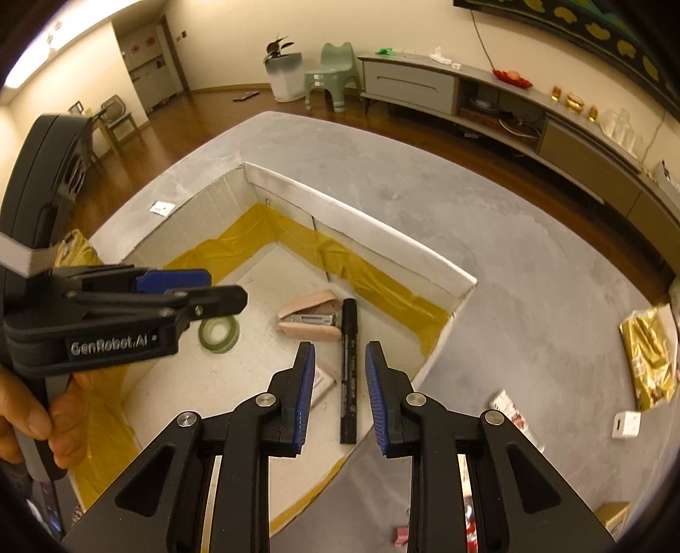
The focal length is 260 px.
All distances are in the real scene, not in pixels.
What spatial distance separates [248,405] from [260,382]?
0.169 metres

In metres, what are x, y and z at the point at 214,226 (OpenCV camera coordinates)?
(-0.119, -0.054, 0.233)

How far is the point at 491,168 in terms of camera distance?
109.7 centimetres

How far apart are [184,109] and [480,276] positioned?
4.239 m

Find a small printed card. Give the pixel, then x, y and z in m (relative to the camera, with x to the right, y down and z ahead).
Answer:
(162, 209), at (-0.344, -0.144, 0.422)

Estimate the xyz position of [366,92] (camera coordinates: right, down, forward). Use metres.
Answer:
(0.196, -1.219, 1.365)

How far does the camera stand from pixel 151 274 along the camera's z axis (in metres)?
0.146

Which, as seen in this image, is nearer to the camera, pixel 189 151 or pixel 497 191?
pixel 497 191

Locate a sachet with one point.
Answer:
(514,417)

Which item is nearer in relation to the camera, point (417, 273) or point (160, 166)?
point (417, 273)

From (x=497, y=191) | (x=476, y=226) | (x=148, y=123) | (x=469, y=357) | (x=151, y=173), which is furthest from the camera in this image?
(x=148, y=123)

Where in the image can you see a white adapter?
(627, 424)

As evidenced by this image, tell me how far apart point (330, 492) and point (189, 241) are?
0.257 meters

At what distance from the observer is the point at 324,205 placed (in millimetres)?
174

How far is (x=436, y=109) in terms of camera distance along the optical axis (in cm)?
113.7

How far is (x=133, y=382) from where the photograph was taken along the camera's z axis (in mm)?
227

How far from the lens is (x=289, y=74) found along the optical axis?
66.25 inches

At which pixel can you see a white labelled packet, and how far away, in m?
(322, 388), 0.205 m

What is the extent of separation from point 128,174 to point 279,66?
1753 mm

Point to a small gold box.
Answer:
(612, 515)

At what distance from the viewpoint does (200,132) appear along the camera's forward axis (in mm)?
1899

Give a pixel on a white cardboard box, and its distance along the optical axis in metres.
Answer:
[361, 226], 0.161 metres

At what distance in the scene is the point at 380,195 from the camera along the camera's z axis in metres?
0.353
